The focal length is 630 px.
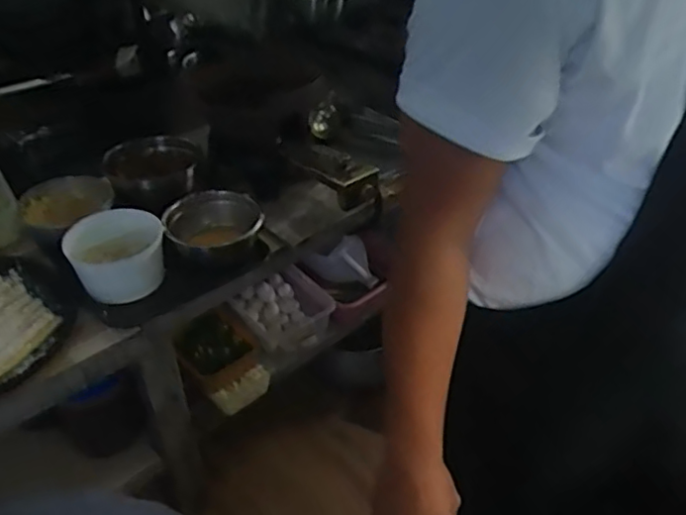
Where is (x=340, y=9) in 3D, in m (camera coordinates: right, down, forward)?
(-0.009, -0.726, 1.832)

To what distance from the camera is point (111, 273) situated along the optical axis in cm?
106.8

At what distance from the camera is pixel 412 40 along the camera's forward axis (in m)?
0.539

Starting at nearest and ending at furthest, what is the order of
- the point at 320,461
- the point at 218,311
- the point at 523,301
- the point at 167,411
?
the point at 523,301 → the point at 167,411 → the point at 218,311 → the point at 320,461

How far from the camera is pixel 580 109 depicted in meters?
0.502

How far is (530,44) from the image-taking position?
486 mm

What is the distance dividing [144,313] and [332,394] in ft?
2.612

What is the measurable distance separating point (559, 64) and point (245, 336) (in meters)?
1.171

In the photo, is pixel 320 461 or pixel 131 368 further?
pixel 320 461

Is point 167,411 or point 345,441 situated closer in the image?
point 167,411

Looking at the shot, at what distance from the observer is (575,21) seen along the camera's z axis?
470mm

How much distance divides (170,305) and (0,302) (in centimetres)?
28.4

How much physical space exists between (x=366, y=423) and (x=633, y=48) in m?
1.424

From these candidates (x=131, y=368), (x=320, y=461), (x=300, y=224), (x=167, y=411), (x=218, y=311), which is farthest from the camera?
(x=320, y=461)

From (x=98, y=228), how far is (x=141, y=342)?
237mm

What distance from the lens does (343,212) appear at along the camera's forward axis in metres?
1.341

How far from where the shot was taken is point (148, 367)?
3.680 ft

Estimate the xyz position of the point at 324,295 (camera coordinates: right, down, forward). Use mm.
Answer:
(-47, 95, 1550)

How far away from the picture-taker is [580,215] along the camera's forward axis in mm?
546

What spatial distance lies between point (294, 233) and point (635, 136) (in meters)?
0.920

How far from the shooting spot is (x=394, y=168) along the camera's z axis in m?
1.482

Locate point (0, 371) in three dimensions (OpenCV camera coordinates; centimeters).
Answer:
(-54.7, 18.3, 99.8)

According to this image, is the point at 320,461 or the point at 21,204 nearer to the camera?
the point at 21,204
